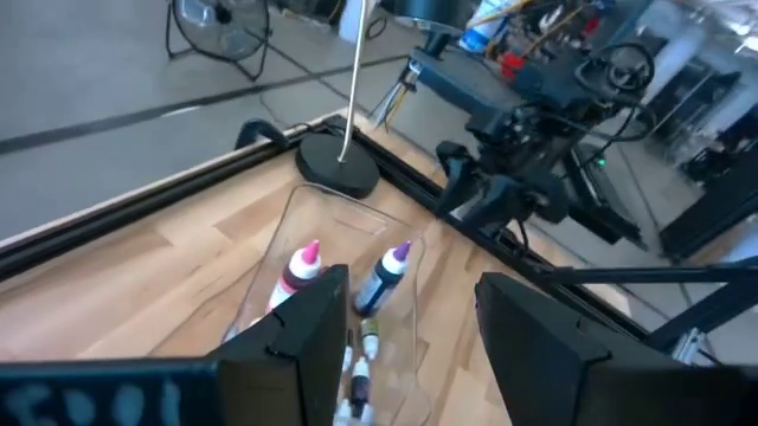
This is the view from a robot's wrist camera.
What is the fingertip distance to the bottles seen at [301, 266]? 10.6 in
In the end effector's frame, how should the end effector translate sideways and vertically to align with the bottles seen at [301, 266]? 3.4 in left, then 4.4 in down
